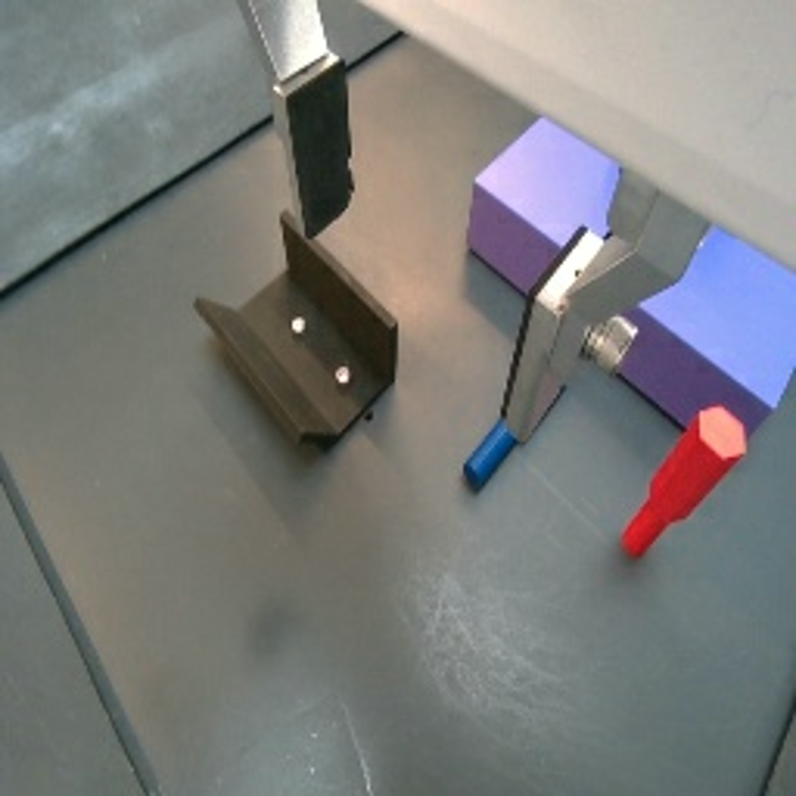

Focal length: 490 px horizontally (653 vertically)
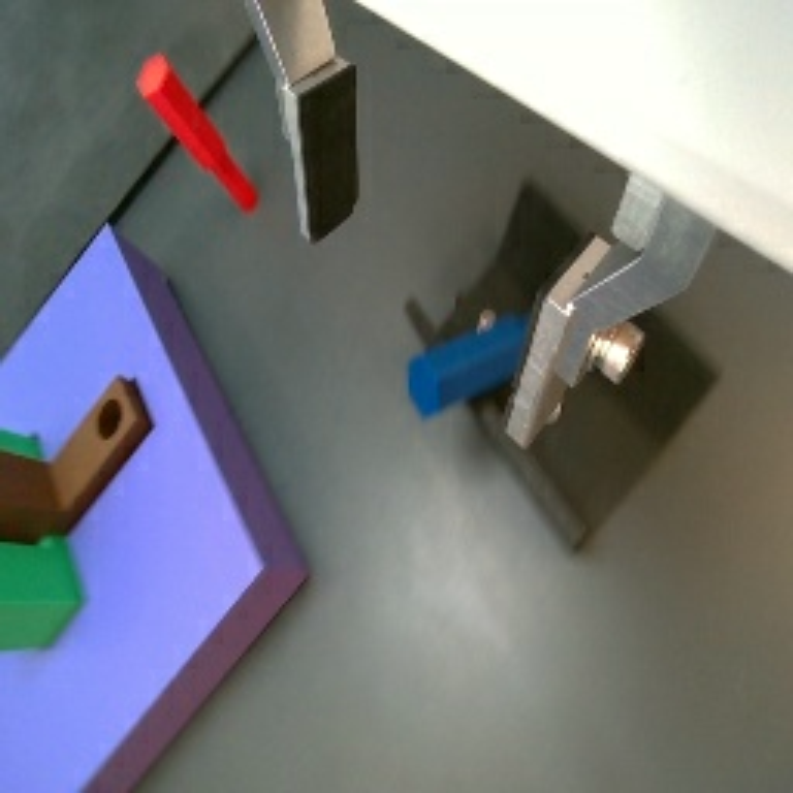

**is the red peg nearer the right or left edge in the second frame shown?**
left

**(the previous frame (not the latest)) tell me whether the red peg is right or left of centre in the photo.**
right

